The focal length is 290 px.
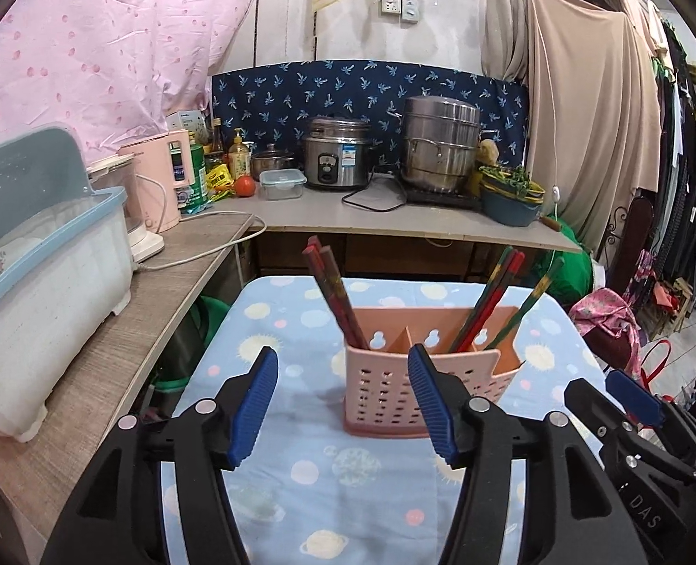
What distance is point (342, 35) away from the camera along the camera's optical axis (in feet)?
3.022

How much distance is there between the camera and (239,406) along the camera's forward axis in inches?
3.00

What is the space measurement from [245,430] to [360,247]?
775mm

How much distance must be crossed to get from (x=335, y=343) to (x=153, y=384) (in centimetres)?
40.2

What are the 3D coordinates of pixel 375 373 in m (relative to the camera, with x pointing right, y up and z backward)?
(0.024, -0.079, -0.238)

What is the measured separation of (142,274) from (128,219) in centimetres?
18.7

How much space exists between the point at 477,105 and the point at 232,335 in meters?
1.296

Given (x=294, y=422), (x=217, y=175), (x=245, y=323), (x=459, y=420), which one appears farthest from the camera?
(x=217, y=175)

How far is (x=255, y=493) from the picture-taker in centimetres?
22.8

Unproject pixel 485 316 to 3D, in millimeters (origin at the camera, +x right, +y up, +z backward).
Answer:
(134, -33, -254)

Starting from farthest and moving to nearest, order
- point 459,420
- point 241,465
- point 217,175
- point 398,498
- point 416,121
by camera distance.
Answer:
point 217,175 > point 416,121 > point 241,465 > point 398,498 > point 459,420

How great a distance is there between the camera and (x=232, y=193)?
90.5 centimetres

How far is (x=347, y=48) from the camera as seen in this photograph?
3.149 feet

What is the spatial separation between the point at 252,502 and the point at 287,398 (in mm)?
146

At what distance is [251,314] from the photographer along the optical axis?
1.553 ft

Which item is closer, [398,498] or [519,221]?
[398,498]

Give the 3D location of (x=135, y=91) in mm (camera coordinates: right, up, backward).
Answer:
(-615, 553, -509)

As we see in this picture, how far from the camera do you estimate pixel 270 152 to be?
105.4cm

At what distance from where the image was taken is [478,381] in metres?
0.243

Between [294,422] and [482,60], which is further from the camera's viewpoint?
[482,60]

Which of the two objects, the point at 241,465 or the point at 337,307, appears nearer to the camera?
the point at 337,307

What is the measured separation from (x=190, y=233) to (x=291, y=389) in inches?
18.23

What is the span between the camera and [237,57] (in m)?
0.947
